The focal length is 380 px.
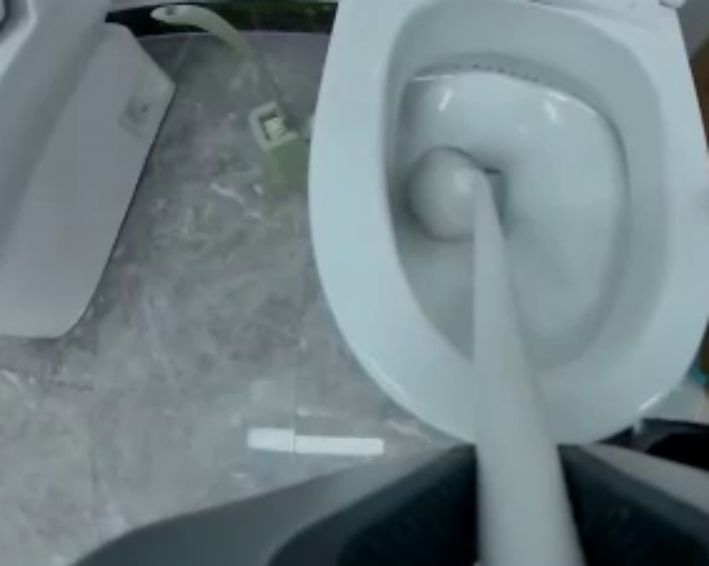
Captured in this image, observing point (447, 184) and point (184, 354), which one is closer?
point (447, 184)

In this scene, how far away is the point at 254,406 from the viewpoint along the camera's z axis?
0.674 meters

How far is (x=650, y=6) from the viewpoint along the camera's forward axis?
0.862ft

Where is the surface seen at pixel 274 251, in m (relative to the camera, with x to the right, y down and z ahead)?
(-0.148, -0.056, 0.732)

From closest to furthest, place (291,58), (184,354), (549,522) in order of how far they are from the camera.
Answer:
(549,522) < (184,354) < (291,58)

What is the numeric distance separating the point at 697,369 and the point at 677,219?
1.965ft

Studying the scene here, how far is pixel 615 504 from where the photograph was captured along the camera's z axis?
0.190 feet

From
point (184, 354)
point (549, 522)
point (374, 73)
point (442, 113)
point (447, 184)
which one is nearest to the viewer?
point (549, 522)

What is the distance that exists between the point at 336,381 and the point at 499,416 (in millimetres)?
586

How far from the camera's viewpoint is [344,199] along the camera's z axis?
261 millimetres

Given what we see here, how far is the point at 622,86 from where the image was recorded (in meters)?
0.301

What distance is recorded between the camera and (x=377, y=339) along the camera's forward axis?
237mm

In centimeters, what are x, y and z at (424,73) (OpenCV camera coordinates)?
(6.7, -24.2, 40.0)

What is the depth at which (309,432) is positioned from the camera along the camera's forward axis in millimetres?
652

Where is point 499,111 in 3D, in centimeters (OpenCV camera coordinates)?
(18.1, -23.3, 44.9)

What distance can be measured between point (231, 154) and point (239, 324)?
346 millimetres

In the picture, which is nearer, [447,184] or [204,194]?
[447,184]

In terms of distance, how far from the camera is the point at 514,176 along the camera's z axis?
51.1 cm

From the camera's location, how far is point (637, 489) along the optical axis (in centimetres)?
5.4

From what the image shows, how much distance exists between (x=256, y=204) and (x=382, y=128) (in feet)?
1.738

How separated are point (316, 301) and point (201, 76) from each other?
24.26 inches

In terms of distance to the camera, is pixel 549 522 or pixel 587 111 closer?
pixel 549 522

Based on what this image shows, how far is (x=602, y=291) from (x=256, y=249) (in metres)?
0.599
